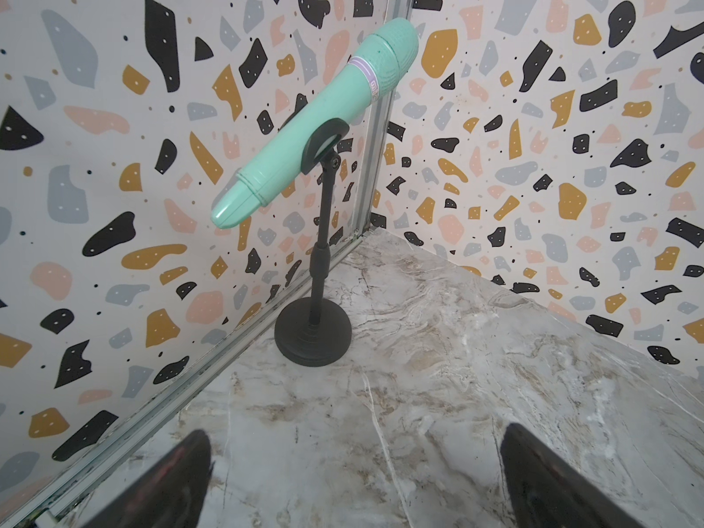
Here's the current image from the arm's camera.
Between the surface at 518,452 and the microphone stand at 313,334, which is at greater depth?
microphone stand at 313,334
Let me know the depth of the surface at 165,232. (in cm) Just the number.
32.1
Is it the case that the surface at 401,299 is closer to the camera than the surface at 159,330?
No.
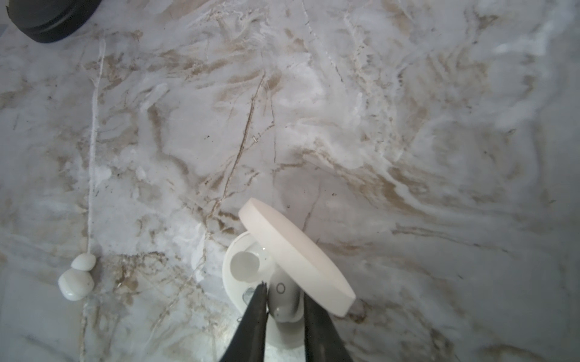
Between the surface at 459,138 and the white earbud at 284,305, which is at greater depth?
surface at 459,138
Let me know the depth of the white charging case at 227,275. (in cm) Just the number.
10.9
Is it the case that the surface at 350,187 is closer to the camera than the surface at 147,76?
Yes.
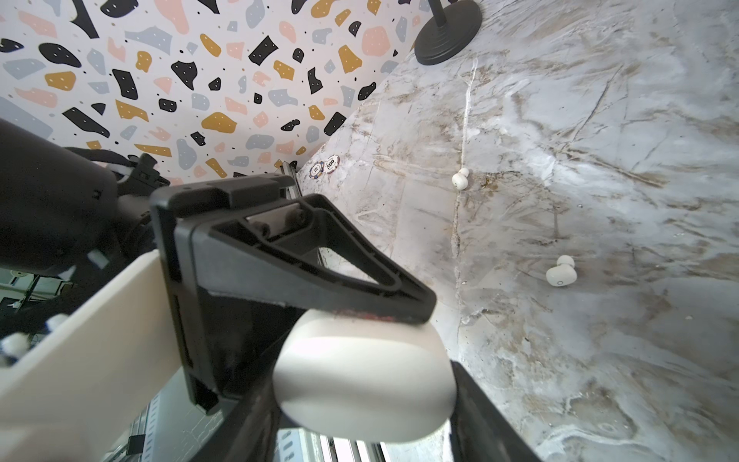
Between the white charging case at 364,384 and the surface at 277,100, which is at greater depth?
surface at 277,100
Let me know the depth of the surface at 69,409. (in cm) Just the number.
6.7
Is it the case that the surface at 131,100 is closer to the camera than the surface at 552,17?
No.
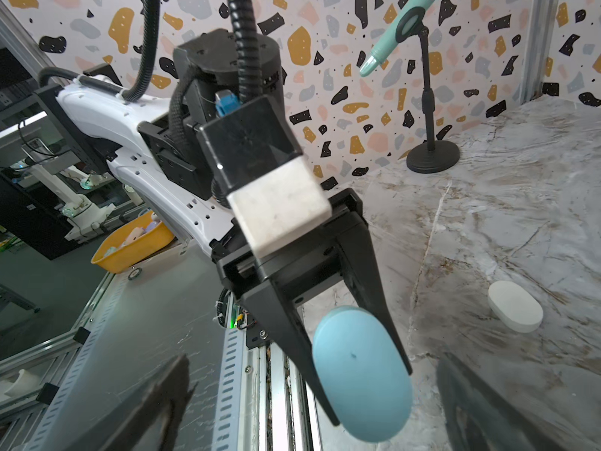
Between the white pill-shaped case at 515,306 and the surface at 82,142, which is at greater depth?
surface at 82,142
Let me know the depth of the surface at 436,398. (in cm) Just the number.
28.0
Is it the case that the surface at 455,331 is closer to the camera than the surface at 384,47?
Yes.
